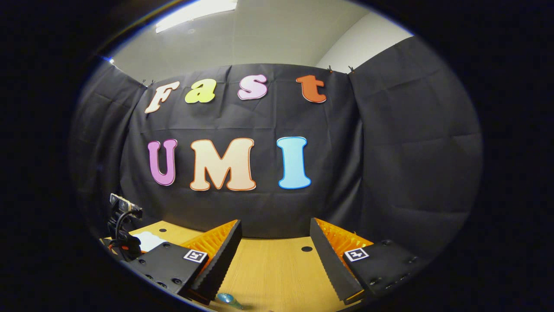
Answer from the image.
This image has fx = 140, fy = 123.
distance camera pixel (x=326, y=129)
Close to 31.2 inches.
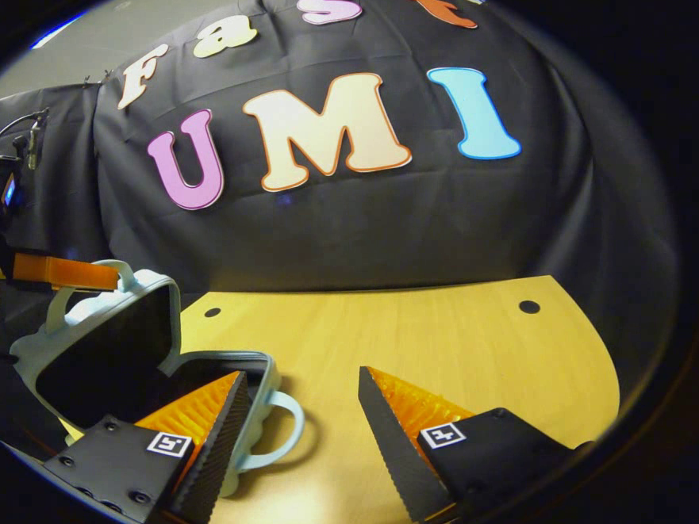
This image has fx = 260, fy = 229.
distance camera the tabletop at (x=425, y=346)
Close to 18.1 inches.
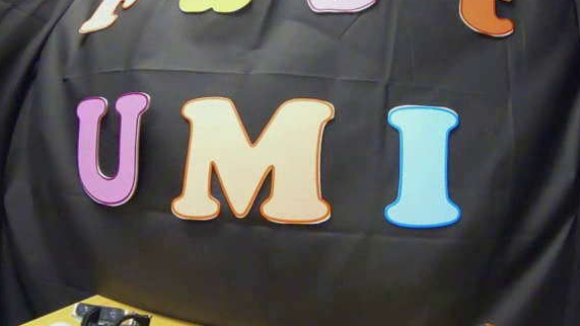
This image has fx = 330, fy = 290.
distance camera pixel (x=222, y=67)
Close to 30.6 inches.
